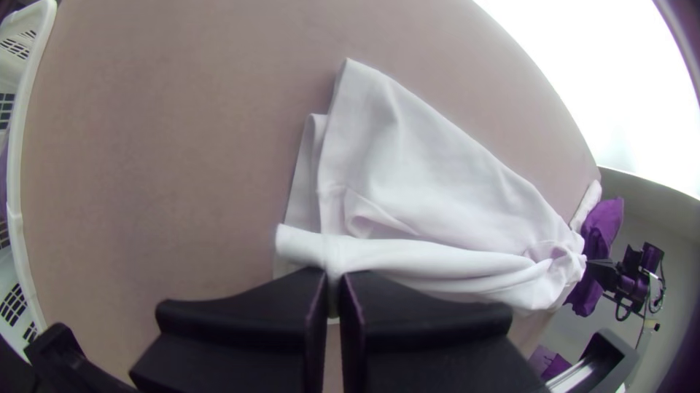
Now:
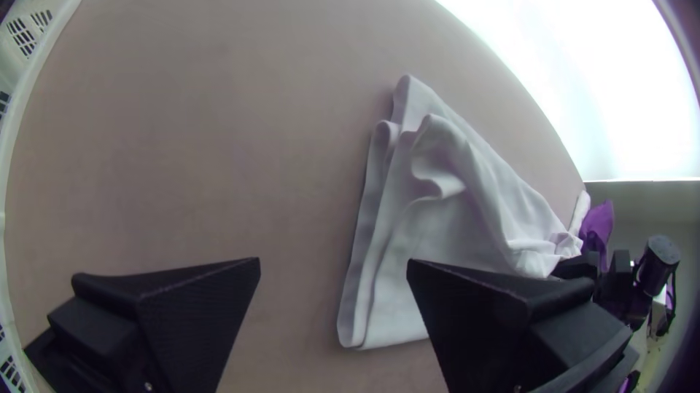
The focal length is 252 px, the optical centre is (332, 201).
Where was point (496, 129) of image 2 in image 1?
[479, 109]
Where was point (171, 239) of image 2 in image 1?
[140, 225]
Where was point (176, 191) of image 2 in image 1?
[139, 189]
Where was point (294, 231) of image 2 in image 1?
[230, 218]
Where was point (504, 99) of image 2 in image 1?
[498, 74]
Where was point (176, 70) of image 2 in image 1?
[129, 88]
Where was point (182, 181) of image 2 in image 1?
[143, 181]
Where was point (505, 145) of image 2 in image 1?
[490, 127]
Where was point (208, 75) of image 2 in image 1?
[154, 89]
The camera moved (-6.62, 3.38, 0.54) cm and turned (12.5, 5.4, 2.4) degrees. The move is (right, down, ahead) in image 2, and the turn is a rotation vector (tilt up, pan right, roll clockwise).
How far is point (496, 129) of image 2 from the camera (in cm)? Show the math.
Same point in image 1: (479, 109)
Lens distortion: too large to triangulate
Estimated depth ≈ 24.6 cm
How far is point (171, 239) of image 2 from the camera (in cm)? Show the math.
Same point in image 1: (140, 225)
Lens distortion: too large to triangulate
Estimated depth ≈ 12.4 cm
